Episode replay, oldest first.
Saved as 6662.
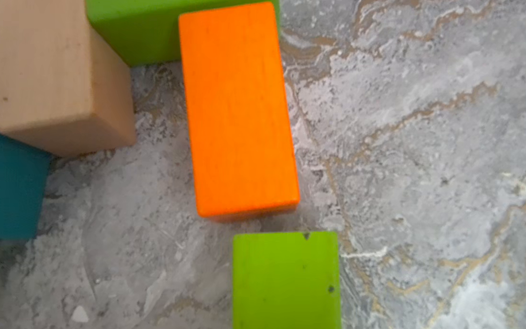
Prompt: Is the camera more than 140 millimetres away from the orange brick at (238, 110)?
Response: No.

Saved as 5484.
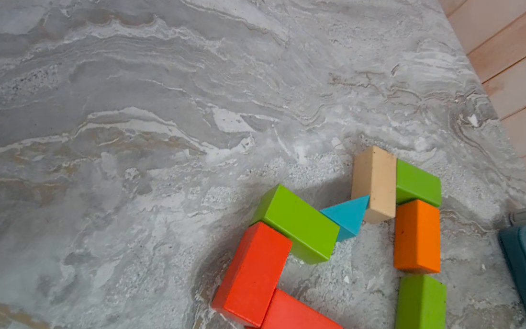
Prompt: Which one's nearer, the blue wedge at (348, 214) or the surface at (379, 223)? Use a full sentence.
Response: Of the blue wedge at (348, 214) and the surface at (379, 223), nearest the camera position is the blue wedge at (348, 214).

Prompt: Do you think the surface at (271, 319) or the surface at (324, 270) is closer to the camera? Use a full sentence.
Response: Between the surface at (271, 319) and the surface at (324, 270), the lens is nearest to the surface at (271, 319).

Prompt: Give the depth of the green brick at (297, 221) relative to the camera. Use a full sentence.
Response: The estimated depth of the green brick at (297, 221) from the camera is 233 millimetres.

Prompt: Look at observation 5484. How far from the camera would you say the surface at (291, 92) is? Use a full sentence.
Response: The camera sees the surface at (291, 92) at a depth of 309 millimetres.

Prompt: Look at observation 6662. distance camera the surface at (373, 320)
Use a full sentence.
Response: As far as I can tell, the surface at (373, 320) is 108 millimetres from the camera.

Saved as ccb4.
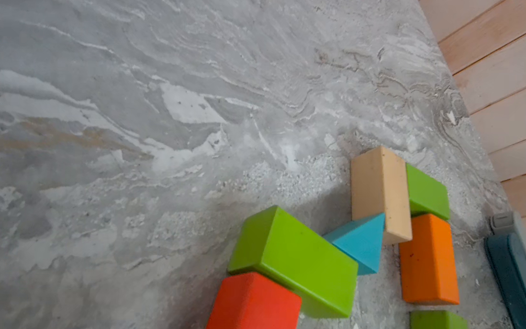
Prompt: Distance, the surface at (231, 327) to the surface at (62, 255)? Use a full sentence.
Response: Taking depth into account, the surface at (231, 327) and the surface at (62, 255) are 67 millimetres apart.

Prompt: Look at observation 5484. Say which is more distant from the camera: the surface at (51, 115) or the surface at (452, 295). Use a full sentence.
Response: Measured from the camera, the farther of the surface at (51, 115) and the surface at (452, 295) is the surface at (452, 295).

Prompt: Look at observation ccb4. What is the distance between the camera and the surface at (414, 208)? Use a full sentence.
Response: Relative to the camera, the surface at (414, 208) sits at a depth of 232 millimetres.

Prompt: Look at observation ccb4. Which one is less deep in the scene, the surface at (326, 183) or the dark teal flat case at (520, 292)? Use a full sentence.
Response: Of the surface at (326, 183) and the dark teal flat case at (520, 292), the camera is closer to the surface at (326, 183).

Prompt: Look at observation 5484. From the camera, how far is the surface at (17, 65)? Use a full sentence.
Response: As far as I can tell, the surface at (17, 65) is 222 millimetres from the camera.

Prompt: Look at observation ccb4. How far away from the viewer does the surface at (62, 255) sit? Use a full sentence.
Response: The surface at (62, 255) appears at a camera distance of 120 millimetres.

